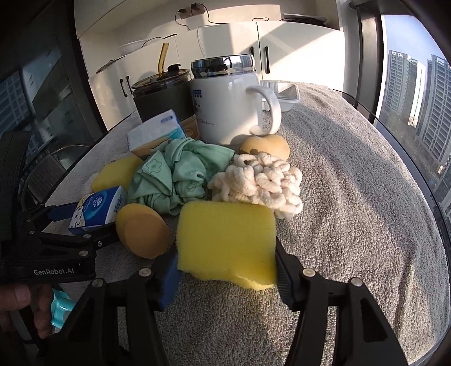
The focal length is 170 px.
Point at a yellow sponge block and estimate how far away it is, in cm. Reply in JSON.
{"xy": [224, 240], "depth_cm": 9.8}
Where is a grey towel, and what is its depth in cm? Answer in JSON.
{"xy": [367, 224], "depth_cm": 11.9}
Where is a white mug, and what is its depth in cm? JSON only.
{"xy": [227, 92], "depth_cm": 16.1}
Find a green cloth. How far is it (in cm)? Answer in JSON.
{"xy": [171, 179], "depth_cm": 13.8}
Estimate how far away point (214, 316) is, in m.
0.09
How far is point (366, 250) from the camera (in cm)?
10.4
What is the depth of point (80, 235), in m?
0.10
